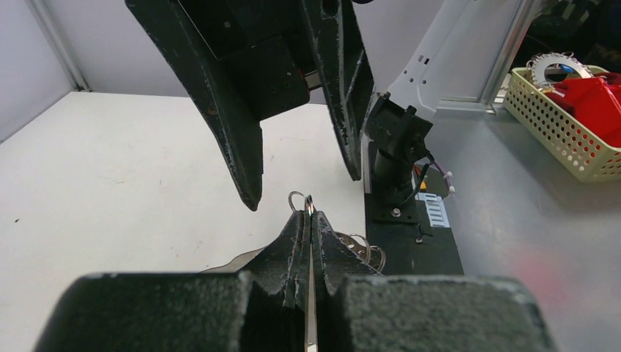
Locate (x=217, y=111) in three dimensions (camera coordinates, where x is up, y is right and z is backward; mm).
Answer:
(35, -50, -163)

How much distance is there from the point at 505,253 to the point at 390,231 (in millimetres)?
166

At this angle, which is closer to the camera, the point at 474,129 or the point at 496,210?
the point at 496,210

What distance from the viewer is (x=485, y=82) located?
2.397ft

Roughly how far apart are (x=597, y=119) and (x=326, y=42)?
0.65 metres

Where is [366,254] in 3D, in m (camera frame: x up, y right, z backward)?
(-0.104, 0.073, -0.441)

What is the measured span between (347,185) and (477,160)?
270mm

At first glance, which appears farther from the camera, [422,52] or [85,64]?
[85,64]

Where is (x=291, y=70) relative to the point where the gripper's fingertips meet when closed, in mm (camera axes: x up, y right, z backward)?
(85, -12, -45)

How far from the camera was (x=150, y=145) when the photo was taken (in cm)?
60.7

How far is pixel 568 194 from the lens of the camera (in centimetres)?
54.5

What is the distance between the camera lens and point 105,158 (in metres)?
0.58

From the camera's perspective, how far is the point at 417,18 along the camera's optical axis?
653mm

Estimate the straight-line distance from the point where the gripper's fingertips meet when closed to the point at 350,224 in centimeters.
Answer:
33.9

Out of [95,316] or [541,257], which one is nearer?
[95,316]

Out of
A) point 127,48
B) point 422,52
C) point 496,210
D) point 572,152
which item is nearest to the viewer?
point 422,52

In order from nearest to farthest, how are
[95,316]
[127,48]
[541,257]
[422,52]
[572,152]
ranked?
[95,316]
[422,52]
[541,257]
[572,152]
[127,48]

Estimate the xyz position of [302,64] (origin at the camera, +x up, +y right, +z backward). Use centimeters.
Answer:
(7.1, -0.7, -19.4)

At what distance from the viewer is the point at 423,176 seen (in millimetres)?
540

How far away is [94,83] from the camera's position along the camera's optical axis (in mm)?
809

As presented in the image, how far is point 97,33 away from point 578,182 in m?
1.05

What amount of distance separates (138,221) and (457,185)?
0.52 m

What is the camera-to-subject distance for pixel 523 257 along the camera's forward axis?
44.9cm

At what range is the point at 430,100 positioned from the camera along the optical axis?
43.1cm

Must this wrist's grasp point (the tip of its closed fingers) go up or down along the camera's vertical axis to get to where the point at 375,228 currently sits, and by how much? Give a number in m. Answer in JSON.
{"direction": "down", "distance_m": 0.055}

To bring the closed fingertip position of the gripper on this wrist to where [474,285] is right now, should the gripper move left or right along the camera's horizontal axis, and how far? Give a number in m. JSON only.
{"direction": "right", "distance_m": 0.018}

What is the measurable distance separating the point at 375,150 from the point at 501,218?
23.5 cm
